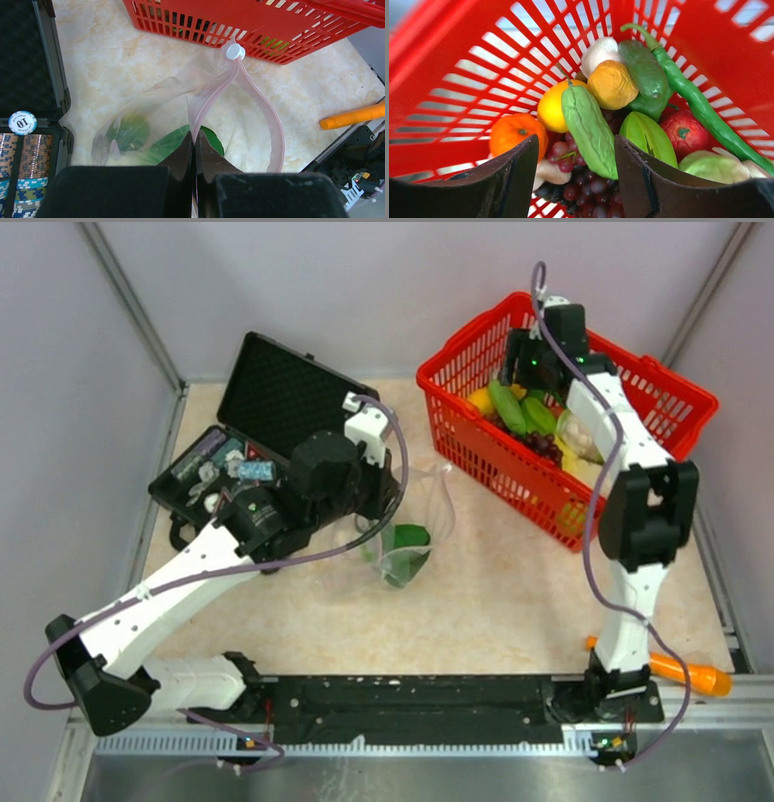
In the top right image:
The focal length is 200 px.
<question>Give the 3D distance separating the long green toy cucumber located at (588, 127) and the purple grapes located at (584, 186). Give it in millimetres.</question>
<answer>Best guess: 92 mm.</answer>
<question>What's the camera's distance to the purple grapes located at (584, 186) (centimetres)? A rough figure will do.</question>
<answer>Maybe 25 cm.</answer>
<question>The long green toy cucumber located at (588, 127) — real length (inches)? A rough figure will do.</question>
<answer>Somewhere around 5 in.</answer>
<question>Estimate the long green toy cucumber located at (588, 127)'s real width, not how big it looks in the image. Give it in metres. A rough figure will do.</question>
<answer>0.04 m wide.</answer>
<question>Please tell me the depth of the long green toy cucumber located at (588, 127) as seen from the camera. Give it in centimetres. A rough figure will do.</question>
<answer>Approximately 21 cm.</answer>
